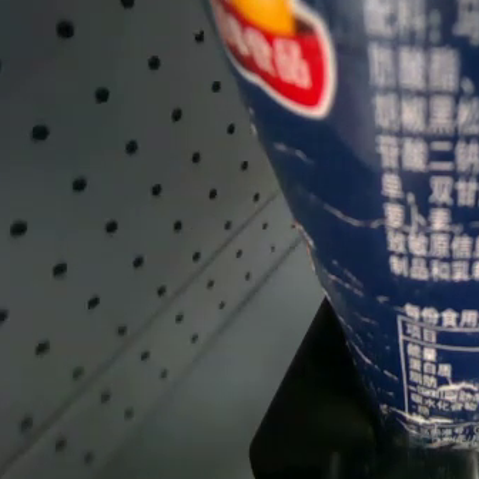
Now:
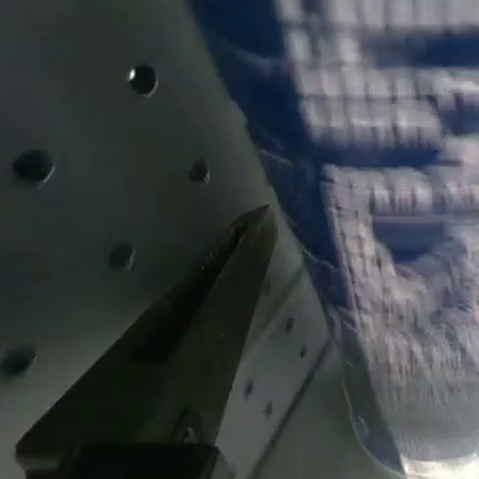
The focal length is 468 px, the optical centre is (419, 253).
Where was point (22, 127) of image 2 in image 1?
[130, 136]
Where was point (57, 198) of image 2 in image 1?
[137, 167]
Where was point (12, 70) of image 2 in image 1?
[131, 114]
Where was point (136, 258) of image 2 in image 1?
[164, 201]
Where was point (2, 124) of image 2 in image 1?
[124, 134]
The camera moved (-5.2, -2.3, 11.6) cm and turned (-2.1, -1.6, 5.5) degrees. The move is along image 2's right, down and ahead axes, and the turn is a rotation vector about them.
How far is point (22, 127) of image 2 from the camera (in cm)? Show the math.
Same point in image 1: (130, 136)
Lens distortion: too large to triangulate
Depth by eye ≈ 7.9 cm
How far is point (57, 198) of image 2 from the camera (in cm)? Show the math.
Same point in image 1: (137, 167)
Lens distortion: small
With the camera's turn undone = (137, 167) rotated by (2.1, 1.6, -5.5) degrees = (145, 177)
Shift in x = 145 − 57 = 88 px
Pixels from centre = 145 − 419 = -274 px
Depth = (focal length × move right − pixels from centre × move ahead) / shift = (468 × (-5.2) − (-274) × 11.6) / 88 = (-2433.6 − (-3178.4)) / 88 = 744.8 / 88 = 8.5 cm
